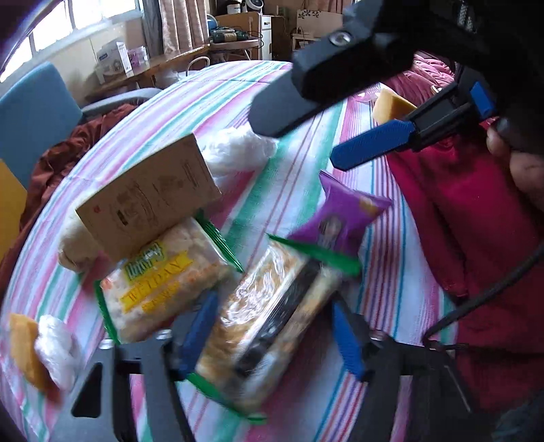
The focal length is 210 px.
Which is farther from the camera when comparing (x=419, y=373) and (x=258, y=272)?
(x=258, y=272)

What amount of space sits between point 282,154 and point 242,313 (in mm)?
162

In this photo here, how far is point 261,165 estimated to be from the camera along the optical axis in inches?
7.27

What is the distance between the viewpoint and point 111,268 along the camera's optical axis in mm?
142

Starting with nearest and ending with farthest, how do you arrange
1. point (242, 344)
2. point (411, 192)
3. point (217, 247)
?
point (242, 344), point (217, 247), point (411, 192)

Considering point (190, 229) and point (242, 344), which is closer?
point (242, 344)

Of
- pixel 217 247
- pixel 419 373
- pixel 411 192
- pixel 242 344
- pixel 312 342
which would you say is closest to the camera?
pixel 419 373

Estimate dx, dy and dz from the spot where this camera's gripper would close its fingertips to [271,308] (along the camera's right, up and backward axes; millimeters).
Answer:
(1, -1, 30)

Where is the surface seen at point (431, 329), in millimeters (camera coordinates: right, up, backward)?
(116, -66, -106)

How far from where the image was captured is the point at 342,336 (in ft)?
0.29

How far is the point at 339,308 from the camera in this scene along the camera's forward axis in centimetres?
9.8

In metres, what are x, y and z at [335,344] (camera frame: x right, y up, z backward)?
(0.040, -0.066, -0.112)

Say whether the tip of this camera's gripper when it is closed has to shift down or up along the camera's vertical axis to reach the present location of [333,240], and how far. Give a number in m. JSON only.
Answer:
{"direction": "up", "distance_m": 0.033}

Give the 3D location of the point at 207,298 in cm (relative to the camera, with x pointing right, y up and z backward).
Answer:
(-3.2, -3.1, -10.1)

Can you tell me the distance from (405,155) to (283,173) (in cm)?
12.1

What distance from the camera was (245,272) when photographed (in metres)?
0.14

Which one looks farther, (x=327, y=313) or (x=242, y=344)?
(x=327, y=313)

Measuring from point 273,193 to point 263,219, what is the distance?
28 mm

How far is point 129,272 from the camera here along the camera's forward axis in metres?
0.12

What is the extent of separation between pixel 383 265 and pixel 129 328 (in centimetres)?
18.3

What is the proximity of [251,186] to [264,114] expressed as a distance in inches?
5.00

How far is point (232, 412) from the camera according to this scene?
9.1cm

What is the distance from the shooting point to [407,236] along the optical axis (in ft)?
0.49

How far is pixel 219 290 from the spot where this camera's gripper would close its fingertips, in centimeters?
3.4

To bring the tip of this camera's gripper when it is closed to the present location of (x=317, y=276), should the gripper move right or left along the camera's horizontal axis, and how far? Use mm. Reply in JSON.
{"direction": "right", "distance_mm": 25}

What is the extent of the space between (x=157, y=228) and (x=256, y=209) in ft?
0.26

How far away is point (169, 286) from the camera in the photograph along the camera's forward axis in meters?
0.12
